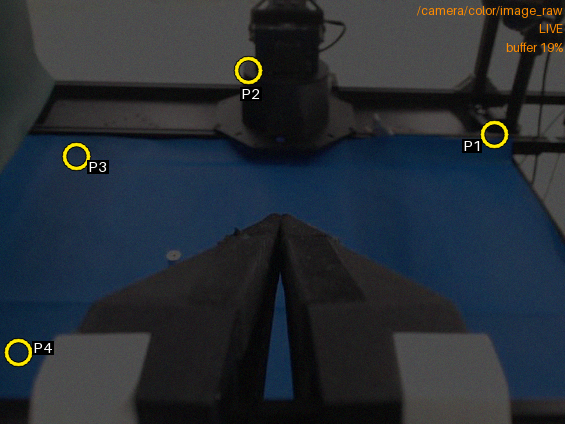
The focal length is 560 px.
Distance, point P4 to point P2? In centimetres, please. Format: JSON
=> {"answer_cm": 43.3}
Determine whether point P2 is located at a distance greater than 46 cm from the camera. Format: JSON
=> {"answer": true}
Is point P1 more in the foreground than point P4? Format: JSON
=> {"answer": false}
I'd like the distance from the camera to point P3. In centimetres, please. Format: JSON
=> {"answer_cm": 71.0}
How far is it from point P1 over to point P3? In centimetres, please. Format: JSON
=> {"answer_cm": 55.8}
